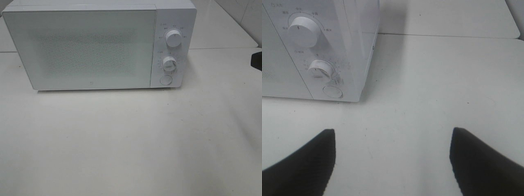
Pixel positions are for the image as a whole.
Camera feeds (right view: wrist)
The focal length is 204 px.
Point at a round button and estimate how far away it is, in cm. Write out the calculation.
Pixel: (332, 91)
Edges: (323, 88), (342, 95)
Apparent size = √((342 - 323)² + (95 - 88)²) = 20 px
True size ≈ 3.7 cm
Distance = focal length × true size / apparent size = 204 × 3.7 / 20 = 37.7 cm
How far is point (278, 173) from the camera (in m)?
0.072
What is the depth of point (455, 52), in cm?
52.3
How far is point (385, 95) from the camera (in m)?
0.438
